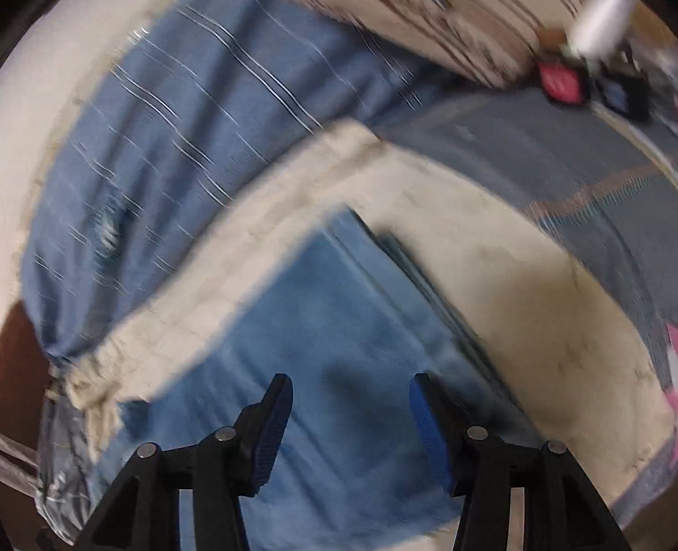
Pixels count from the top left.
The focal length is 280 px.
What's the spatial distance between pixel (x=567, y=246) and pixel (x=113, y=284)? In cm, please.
67.7 centimeters
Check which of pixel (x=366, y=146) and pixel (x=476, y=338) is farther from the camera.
Pixel (x=366, y=146) lies farther out.
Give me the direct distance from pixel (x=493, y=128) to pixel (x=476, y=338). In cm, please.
roughly 20.3 centimeters
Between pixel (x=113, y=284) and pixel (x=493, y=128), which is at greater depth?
Pixel (x=113, y=284) sits farther back.
